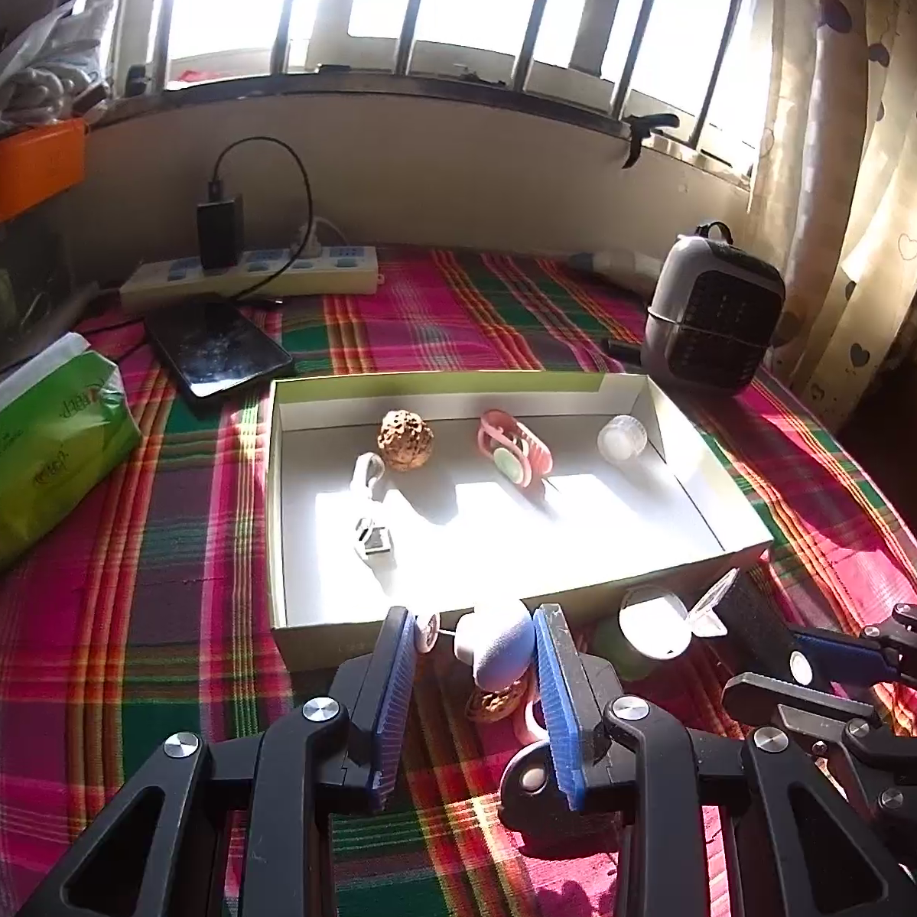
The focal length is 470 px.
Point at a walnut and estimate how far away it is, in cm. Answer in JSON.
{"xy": [404, 439], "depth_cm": 23.1}
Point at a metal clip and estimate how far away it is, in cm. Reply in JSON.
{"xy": [372, 541], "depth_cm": 21.1}
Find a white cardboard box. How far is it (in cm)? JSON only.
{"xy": [703, 468], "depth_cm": 26.2}
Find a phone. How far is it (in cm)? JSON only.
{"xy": [216, 346], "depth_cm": 29.2}
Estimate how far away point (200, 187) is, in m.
0.370
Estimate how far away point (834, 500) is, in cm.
31.8
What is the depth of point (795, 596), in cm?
23.8
